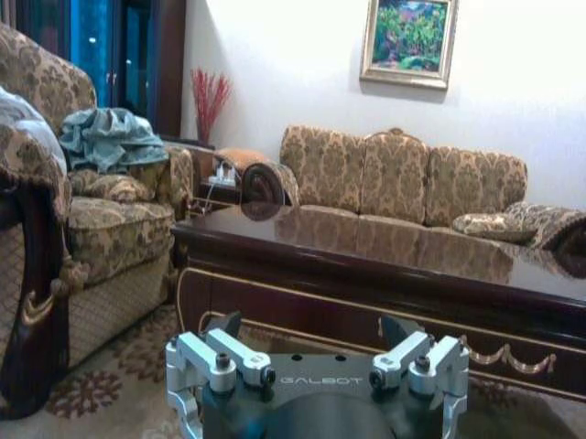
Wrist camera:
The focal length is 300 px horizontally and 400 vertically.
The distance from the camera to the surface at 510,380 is 80 cm.
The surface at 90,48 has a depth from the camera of 285 cm.
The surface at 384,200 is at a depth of 256 cm.
